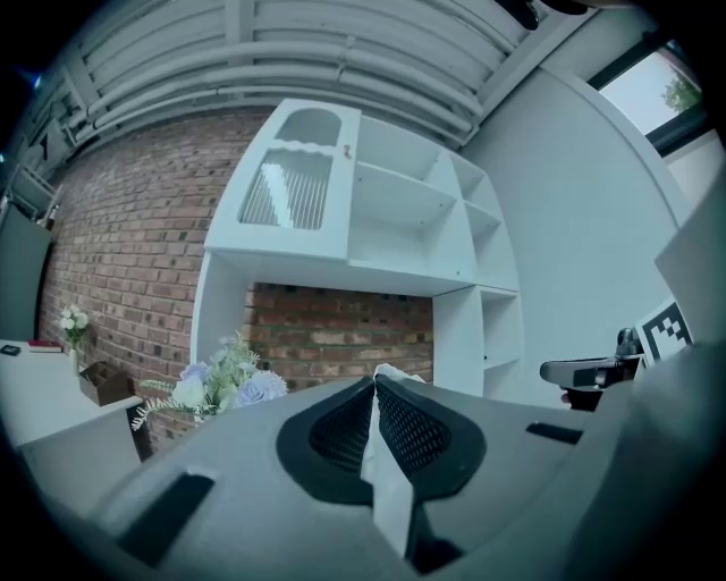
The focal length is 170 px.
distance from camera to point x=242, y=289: 444mm
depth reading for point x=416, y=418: 66mm
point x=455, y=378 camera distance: 504mm
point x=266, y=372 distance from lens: 238mm
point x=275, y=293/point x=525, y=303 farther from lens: Point x=525, y=303
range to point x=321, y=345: 585mm
